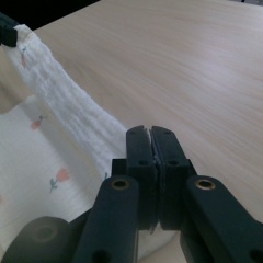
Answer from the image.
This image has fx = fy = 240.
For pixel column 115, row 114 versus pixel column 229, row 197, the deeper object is pixel column 115, row 114.
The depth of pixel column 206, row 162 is 23 centimetres.
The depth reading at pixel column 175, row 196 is 8 centimetres.
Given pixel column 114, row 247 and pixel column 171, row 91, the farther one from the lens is pixel column 171, row 91.
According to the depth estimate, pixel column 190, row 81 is 32 centimetres from the camera.
